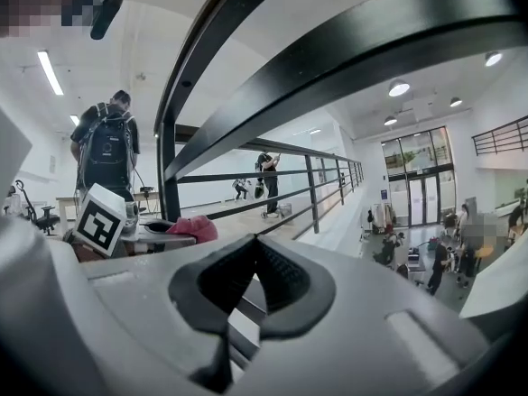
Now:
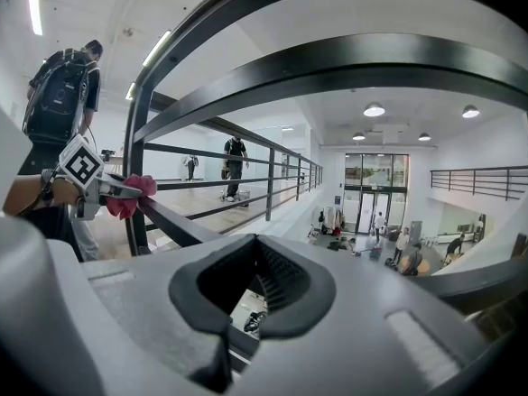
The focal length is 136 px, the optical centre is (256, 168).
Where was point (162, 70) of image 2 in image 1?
[178, 100]
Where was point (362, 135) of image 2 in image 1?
[393, 118]
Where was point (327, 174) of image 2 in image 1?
[367, 169]
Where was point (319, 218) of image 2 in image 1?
[367, 218]
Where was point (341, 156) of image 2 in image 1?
[377, 146]
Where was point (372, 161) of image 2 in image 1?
[410, 143]
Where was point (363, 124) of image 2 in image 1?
[391, 106]
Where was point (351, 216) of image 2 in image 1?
[402, 209]
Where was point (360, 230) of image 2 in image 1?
[414, 222]
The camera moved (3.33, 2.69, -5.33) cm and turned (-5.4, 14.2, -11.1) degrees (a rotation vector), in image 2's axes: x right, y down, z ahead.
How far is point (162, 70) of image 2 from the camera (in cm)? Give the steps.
Match in image 1: (178, 100)
Lens distortion: too large to triangulate
Depth: about 26.7 cm
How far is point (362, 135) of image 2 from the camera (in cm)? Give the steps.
Match in image 1: (393, 118)
Lens distortion: too large to triangulate
Depth: about 446.4 cm
